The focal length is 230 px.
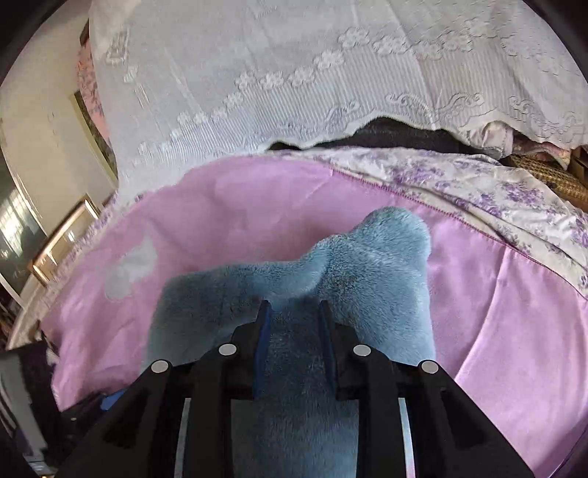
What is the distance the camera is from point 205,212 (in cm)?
33.5

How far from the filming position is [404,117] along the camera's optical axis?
0.312 meters

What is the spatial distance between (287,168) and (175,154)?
1.377ft

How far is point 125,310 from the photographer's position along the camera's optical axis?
244 mm

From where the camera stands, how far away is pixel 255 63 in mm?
320

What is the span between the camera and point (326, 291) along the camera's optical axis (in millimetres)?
120

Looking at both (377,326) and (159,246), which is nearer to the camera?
(377,326)

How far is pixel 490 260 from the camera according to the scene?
0.522 ft

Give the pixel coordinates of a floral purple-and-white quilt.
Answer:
(496, 199)

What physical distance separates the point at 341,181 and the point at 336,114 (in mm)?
177

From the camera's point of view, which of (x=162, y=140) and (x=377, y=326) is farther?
(x=162, y=140)

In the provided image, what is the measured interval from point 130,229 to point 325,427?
1.785 ft

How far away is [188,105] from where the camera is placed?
0.430 meters

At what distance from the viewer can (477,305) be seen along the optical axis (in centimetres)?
14.3

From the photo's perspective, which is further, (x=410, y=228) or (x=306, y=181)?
(x=306, y=181)

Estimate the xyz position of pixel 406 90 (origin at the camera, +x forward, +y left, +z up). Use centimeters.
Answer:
(27.2, -18.3, 26.5)

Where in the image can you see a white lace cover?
(294, 74)

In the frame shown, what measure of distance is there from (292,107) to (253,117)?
100 mm

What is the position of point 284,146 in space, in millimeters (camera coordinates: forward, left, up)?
(468, 24, 232)
